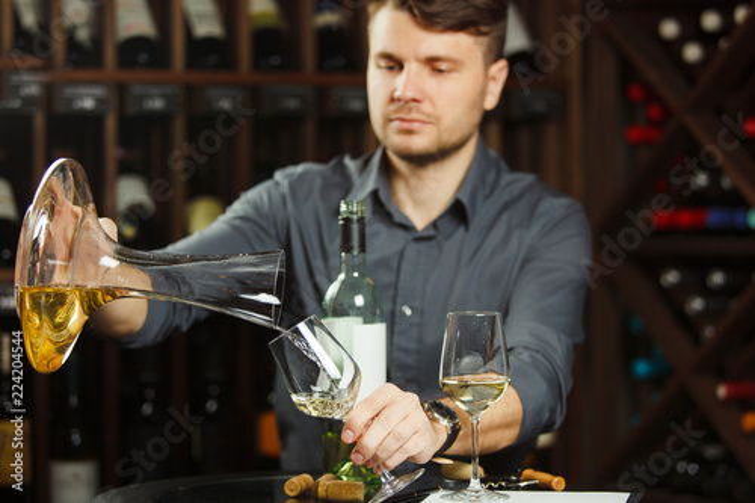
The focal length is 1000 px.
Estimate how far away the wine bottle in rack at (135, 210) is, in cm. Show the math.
Edges: (135, 173), (136, 248)
Real size ≈ 16.6 cm
Apparent size = √((136 - 135)² + (248 - 173)²) = 75 px
Depth = focal length × real size / apparent size = 1000 × 16.6 / 75 = 221.3 cm
